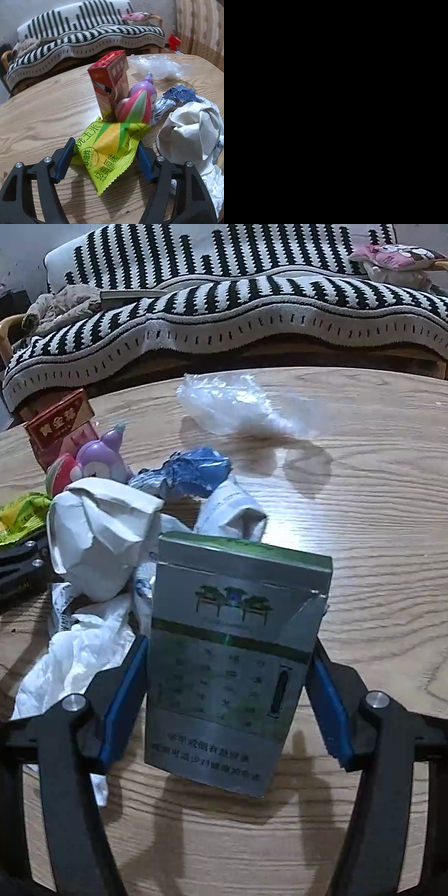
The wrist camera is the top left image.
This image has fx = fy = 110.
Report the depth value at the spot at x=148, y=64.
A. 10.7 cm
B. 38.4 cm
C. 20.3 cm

C.

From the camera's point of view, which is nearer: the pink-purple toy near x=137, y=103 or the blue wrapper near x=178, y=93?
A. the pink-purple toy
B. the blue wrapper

A.

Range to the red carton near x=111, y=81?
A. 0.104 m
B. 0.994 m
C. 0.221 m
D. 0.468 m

A.

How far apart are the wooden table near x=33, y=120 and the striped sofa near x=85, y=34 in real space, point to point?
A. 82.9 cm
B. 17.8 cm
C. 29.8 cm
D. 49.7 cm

A.

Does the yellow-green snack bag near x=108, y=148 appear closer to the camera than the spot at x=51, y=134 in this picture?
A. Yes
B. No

A.

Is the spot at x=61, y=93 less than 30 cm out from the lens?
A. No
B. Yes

B.

